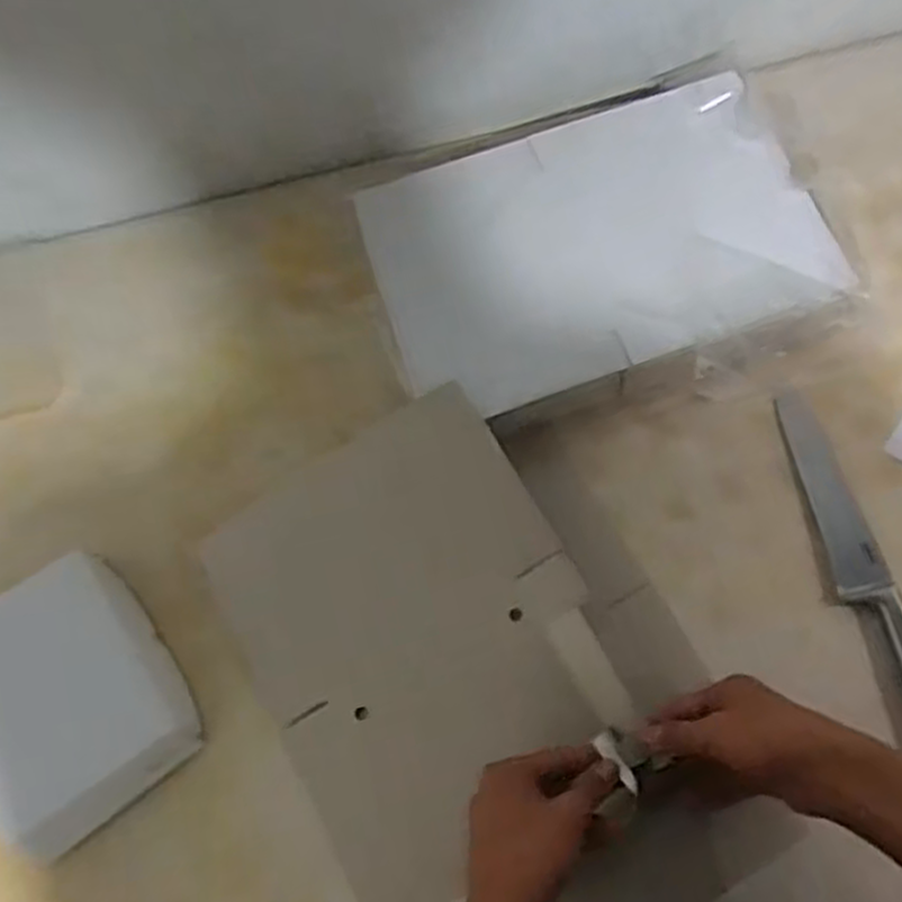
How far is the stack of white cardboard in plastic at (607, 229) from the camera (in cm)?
72.8
